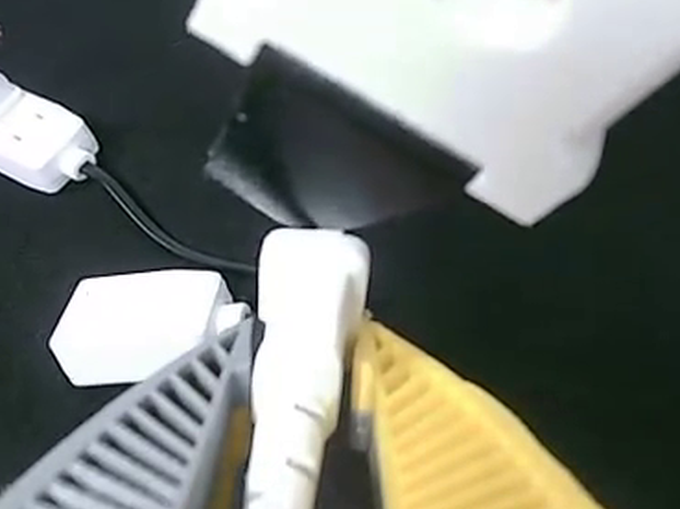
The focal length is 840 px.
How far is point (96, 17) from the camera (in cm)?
48.8
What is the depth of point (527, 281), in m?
0.28
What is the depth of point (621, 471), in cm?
23.1
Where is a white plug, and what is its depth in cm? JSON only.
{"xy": [304, 295], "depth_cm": 12.2}
